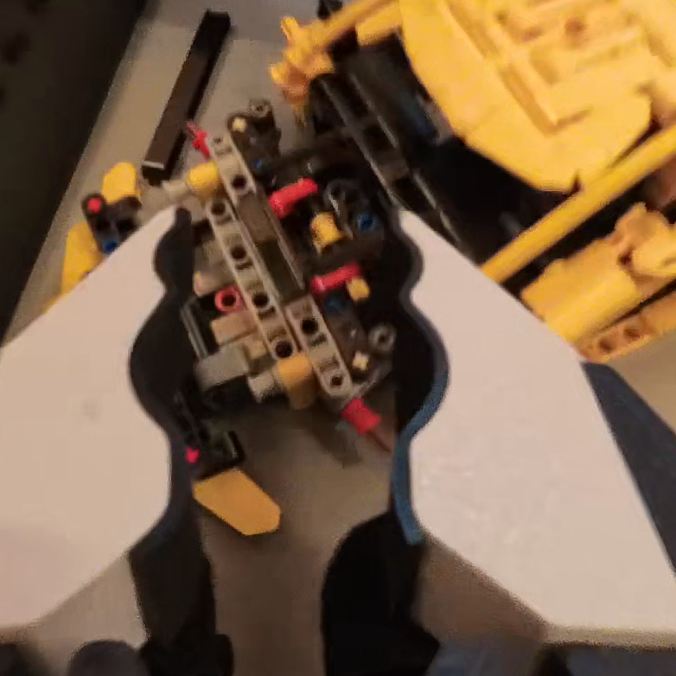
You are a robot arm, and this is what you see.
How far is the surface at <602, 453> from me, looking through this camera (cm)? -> It's 8.3 centimeters away.
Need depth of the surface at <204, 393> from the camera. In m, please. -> Depth: 0.179 meters.
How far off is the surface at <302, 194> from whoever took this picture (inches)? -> I'd estimate 7.3 inches.
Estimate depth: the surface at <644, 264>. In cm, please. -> 16.2 centimeters or so.
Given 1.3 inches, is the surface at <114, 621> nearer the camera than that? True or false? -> False.
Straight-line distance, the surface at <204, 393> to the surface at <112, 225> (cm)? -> Roughly 6.0 centimeters in a straight line.
